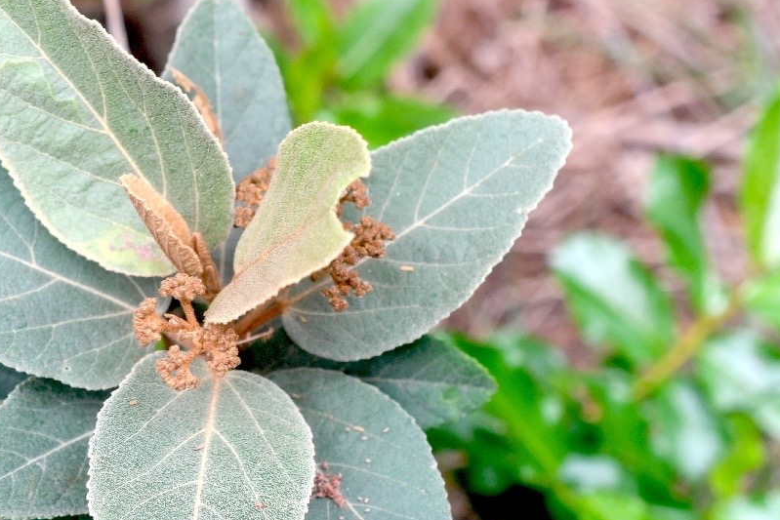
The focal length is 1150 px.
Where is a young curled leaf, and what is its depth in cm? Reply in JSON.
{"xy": [295, 217], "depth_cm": 24.3}
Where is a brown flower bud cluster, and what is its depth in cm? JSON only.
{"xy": [354, 251], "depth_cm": 26.4}
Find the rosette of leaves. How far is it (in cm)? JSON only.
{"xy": [96, 321], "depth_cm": 27.5}
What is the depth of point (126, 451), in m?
0.251
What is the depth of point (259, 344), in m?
0.304
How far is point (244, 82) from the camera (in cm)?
30.0
